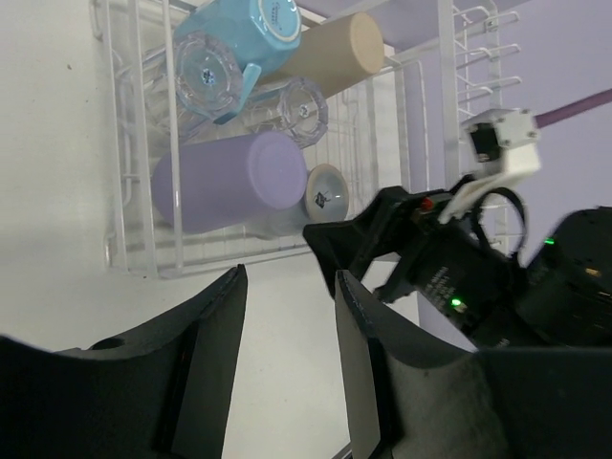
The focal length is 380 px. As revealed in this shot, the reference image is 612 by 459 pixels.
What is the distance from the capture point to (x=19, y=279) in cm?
30.7

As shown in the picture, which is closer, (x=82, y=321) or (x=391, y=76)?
(x=82, y=321)

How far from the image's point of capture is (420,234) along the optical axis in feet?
0.815

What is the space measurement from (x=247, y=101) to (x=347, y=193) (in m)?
0.137

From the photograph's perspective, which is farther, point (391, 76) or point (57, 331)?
point (391, 76)

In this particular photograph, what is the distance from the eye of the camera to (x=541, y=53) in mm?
622

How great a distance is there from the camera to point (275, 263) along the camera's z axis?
1.685ft

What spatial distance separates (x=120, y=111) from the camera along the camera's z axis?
36.5 cm

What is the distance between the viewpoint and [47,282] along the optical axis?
1.052 ft

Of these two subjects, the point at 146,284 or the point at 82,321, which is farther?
the point at 146,284

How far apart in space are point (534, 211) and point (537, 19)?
32.3cm

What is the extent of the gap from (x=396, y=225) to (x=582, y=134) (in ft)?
1.807

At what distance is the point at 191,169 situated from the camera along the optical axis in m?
0.300

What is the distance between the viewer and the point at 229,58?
1.012 ft

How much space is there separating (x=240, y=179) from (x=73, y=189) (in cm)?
17.7

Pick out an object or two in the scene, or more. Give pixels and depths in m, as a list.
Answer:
- light blue cup (244, 32): 0.304 m

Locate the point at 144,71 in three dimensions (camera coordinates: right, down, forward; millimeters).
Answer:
(-128, -129, 297)

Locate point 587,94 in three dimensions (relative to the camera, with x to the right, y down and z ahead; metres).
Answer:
(0.451, -0.220, 0.590)
